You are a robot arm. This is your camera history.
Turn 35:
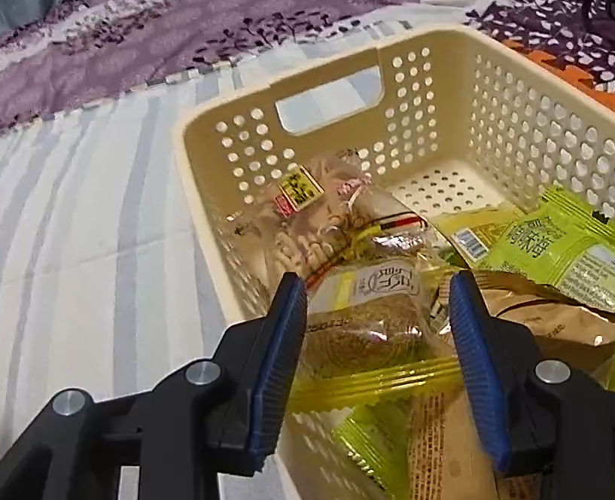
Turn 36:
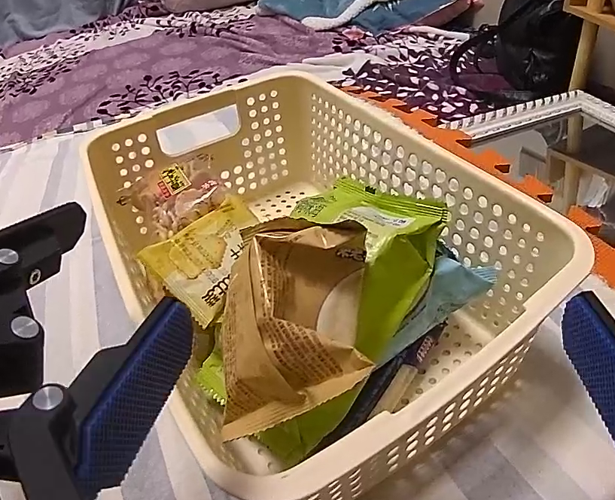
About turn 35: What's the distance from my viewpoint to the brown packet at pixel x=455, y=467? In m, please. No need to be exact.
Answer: 0.11m
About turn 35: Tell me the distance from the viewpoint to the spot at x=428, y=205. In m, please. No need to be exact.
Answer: 0.30m
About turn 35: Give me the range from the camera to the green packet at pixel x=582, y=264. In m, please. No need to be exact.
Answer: 0.14m
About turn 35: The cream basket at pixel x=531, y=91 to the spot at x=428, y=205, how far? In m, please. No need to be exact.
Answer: 0.11m
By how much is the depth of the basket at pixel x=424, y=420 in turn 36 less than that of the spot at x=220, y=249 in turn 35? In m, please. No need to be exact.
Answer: 0.04m
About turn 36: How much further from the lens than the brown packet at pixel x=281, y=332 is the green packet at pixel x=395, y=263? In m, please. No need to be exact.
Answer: 0.05m
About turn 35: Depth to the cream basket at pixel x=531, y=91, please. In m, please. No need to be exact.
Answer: 0.22m
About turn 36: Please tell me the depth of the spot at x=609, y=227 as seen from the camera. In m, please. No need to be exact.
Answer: 0.36m
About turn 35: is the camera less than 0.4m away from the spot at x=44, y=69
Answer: no
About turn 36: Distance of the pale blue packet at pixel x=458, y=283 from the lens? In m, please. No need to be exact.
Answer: 0.24m
